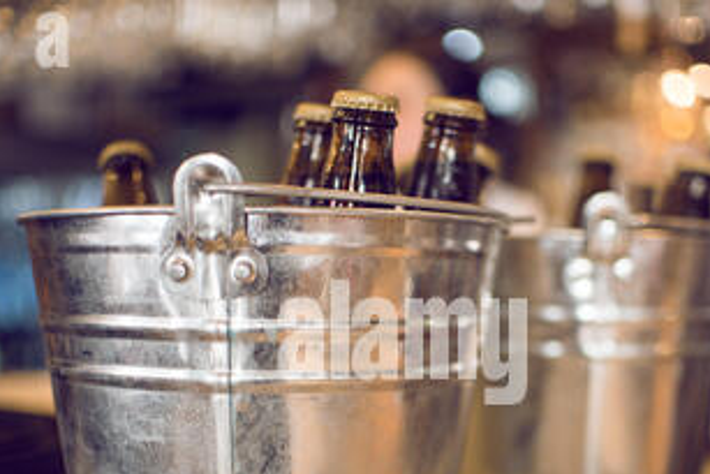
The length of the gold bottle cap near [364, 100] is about 31 mm.
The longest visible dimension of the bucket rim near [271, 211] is 218 mm.
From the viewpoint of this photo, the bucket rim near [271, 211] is 618 mm away.
